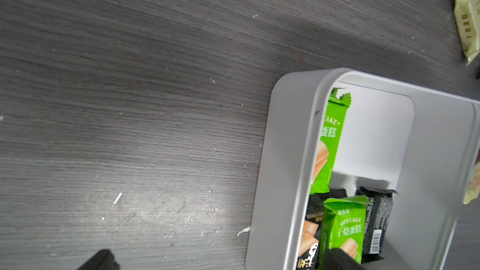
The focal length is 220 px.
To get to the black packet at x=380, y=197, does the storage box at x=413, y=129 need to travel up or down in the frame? down
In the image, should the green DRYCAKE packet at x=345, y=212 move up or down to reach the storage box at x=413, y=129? up
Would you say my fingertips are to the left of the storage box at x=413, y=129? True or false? true
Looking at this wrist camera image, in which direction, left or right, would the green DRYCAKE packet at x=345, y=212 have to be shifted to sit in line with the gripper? left
